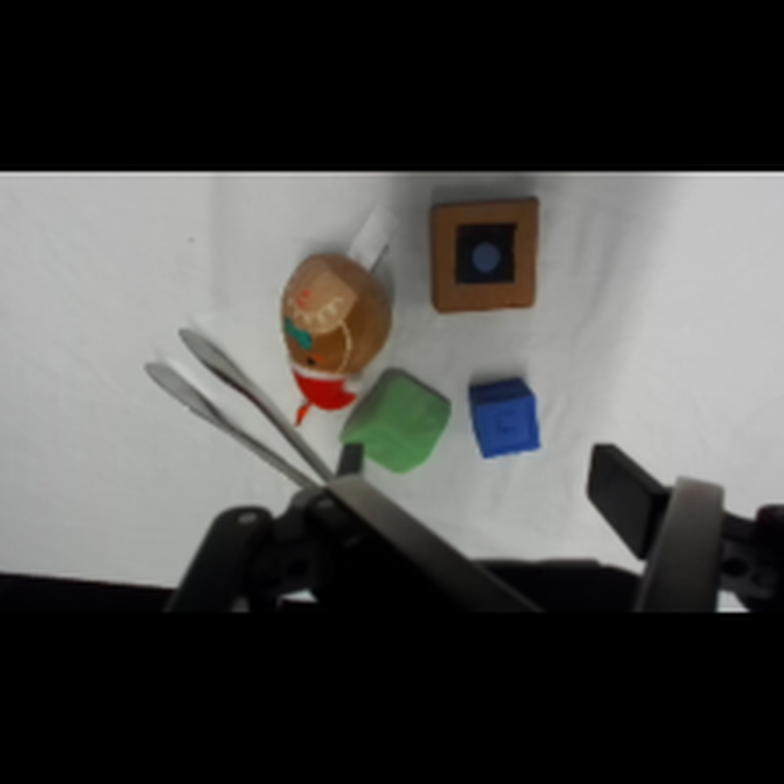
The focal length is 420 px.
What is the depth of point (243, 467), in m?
0.48
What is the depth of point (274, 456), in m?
0.47
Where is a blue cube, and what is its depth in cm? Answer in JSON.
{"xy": [502, 418], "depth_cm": 39.9}
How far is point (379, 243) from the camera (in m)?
0.39
